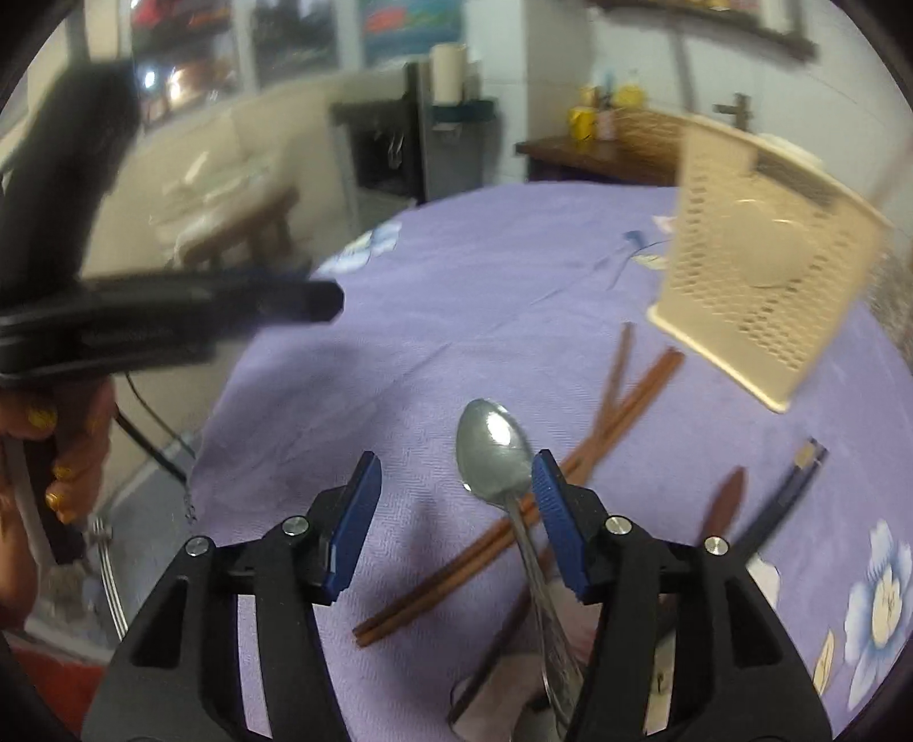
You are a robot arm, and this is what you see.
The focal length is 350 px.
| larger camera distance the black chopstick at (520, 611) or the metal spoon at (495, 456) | metal spoon |
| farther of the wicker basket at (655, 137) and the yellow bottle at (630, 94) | yellow bottle |
